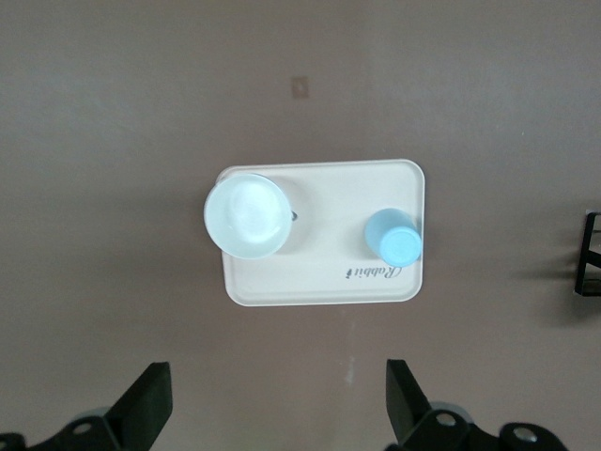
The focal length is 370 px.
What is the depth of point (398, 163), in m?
0.53
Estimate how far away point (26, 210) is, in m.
0.56
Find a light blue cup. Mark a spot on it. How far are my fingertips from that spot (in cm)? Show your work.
Where the fingertips would meet: at (280, 367), depth ≈ 16.4 cm
Light blue cup: at (392, 239), depth ≈ 46.8 cm
Ahead = object depth − fingertip depth = 46.8 − 16.4 = 30.4 cm
Right of the fingertips ≈ 12.5 cm
Down from the fingertips ≈ -5.0 cm
Distance = √(ahead² + right² + down²) = √(30.4² + 12.5² + (-5.0)²) = 33.2 cm
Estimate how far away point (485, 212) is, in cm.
54.4
